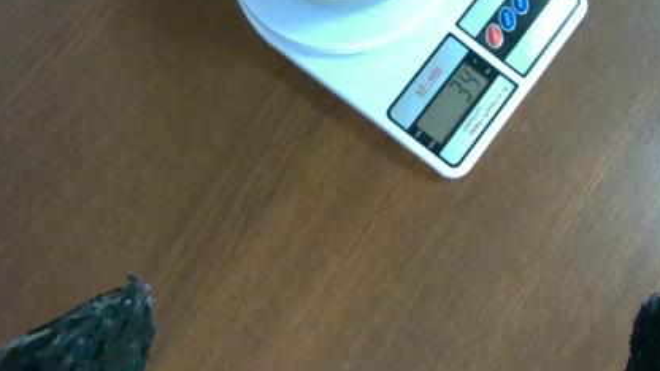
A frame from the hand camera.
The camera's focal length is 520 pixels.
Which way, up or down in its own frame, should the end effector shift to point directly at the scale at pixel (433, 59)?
down
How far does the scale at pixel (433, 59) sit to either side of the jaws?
2.1 centimeters right
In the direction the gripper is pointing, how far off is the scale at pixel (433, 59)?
24.3 centimeters
